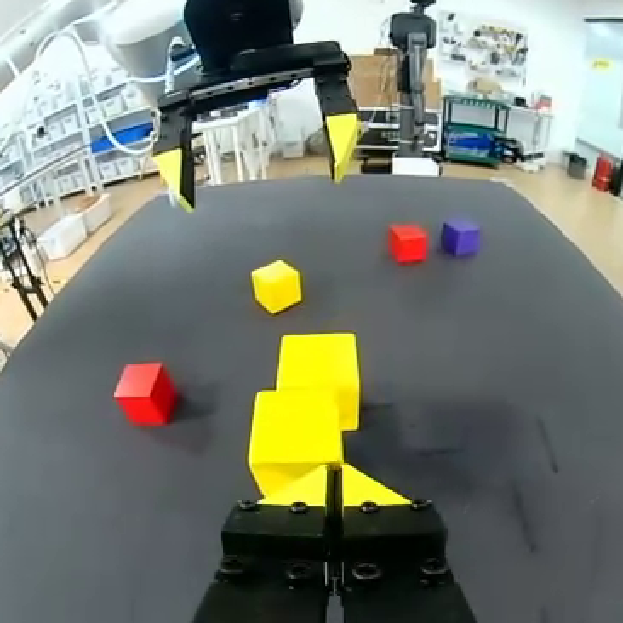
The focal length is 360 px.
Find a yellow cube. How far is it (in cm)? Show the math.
Position in the image: (315, 360)
Edges: (276, 382), (360, 382)
Apparent span = 360 - 276 = 84 px
Real span: about 3.1 cm
Distance from the camera = focal length * real span / apparent span = 360 * 3.1 / 84 = 13.3 cm
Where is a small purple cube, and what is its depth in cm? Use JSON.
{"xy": [460, 232], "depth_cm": 35.5}
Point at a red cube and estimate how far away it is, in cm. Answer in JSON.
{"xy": [145, 394], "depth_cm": 19.9}
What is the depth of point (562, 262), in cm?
37.1
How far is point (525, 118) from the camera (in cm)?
338.9
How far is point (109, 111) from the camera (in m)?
2.99
